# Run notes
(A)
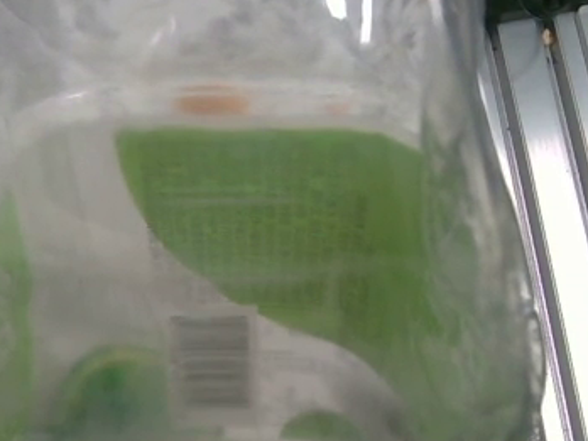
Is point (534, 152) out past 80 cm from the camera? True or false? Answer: False.
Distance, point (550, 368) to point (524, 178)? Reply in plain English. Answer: The distance from point (550, 368) to point (524, 178) is 10.0 cm.
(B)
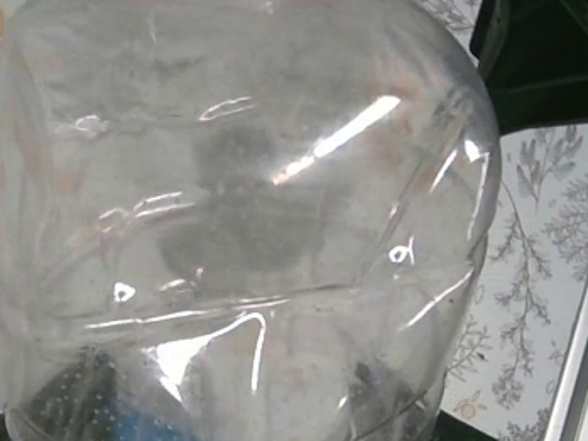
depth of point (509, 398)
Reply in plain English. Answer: The range from the camera to point (509, 398) is 36.1 cm.
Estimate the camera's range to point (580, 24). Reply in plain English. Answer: Point (580, 24) has a depth from the camera of 22.7 cm.
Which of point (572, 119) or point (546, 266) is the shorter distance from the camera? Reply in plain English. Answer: Between point (546, 266) and point (572, 119), the nearer to the camera turns out to be point (572, 119).
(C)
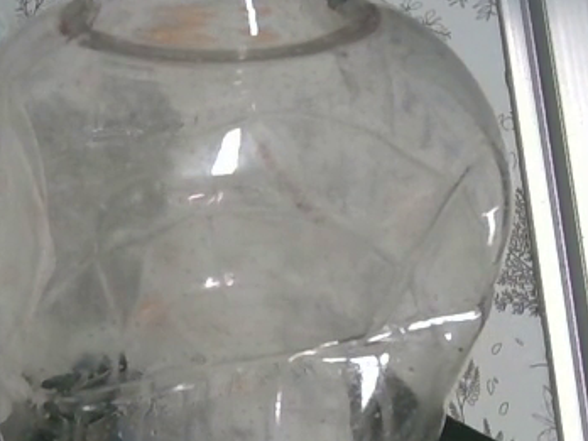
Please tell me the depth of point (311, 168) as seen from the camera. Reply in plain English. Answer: From the lens, point (311, 168) is about 30.3 cm away.
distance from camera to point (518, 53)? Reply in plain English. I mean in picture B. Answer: Point (518, 53) has a depth from the camera of 25.7 cm.
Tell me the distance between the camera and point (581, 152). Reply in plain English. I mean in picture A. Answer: Point (581, 152) appears at a camera distance of 36.5 cm.
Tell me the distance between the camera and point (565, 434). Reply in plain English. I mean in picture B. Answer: Along the camera's viewing axis, point (565, 434) is 36.4 cm out.
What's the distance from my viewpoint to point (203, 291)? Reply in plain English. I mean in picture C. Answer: The range from the camera to point (203, 291) is 29.2 cm.
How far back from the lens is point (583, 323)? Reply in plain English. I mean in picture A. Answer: The camera is separated from point (583, 323) by 33.5 cm.
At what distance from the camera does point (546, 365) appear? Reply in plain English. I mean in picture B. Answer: Judging by eye, point (546, 365) is 37.3 cm from the camera.
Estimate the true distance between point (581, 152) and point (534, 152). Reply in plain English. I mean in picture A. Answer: The distance separating point (581, 152) and point (534, 152) is roughly 2.4 cm.
